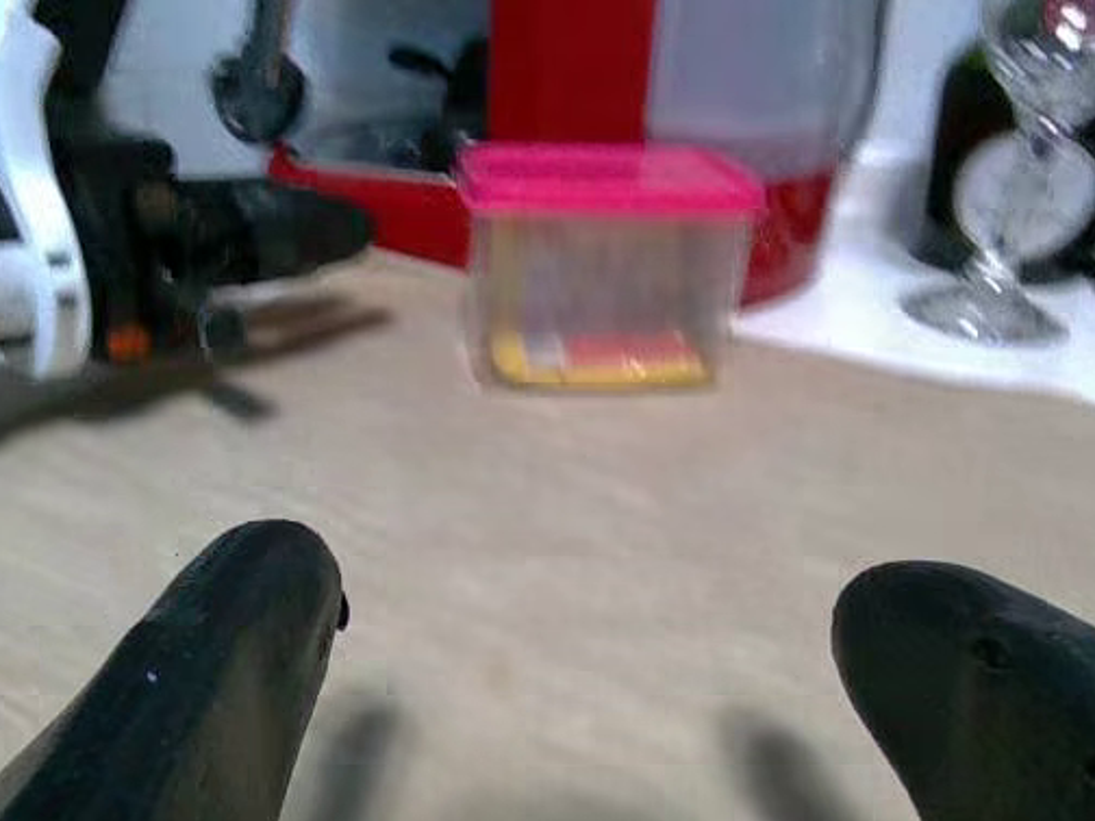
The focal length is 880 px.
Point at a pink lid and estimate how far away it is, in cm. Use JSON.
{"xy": [505, 179], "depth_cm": 27.2}
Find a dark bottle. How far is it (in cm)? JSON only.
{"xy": [1093, 174], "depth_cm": 38.3}
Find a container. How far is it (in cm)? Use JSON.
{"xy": [609, 248], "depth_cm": 27.6}
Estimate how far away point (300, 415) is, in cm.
26.8
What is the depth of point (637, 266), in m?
0.282
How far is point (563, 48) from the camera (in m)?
0.328
